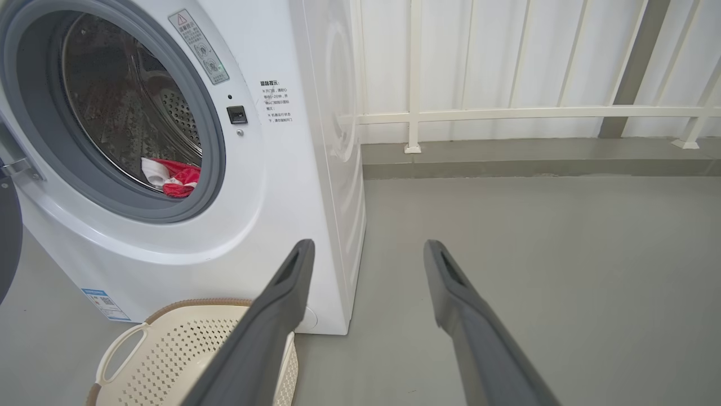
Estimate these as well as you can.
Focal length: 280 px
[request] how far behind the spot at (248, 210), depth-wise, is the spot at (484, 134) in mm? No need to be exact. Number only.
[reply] 848
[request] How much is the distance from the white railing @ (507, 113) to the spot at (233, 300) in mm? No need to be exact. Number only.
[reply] 1147
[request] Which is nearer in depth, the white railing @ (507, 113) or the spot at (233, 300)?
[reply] spot at (233, 300)
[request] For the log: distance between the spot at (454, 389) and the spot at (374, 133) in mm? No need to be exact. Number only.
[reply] 1020
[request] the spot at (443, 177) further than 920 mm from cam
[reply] Yes.
